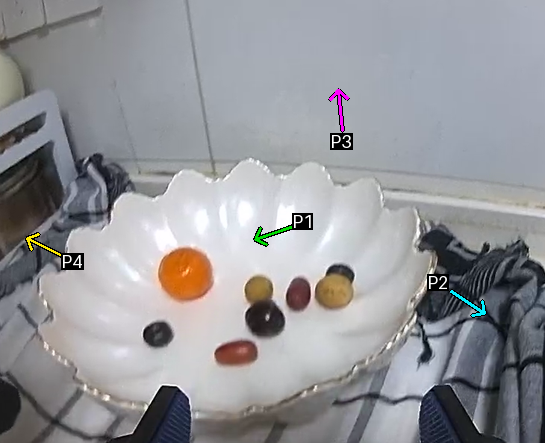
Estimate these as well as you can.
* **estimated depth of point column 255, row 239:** 417mm.
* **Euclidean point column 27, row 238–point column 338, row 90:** 365mm.
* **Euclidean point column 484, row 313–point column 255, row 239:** 209mm.
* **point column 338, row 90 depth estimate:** 393mm.
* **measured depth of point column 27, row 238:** 467mm.
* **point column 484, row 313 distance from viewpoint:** 299mm.
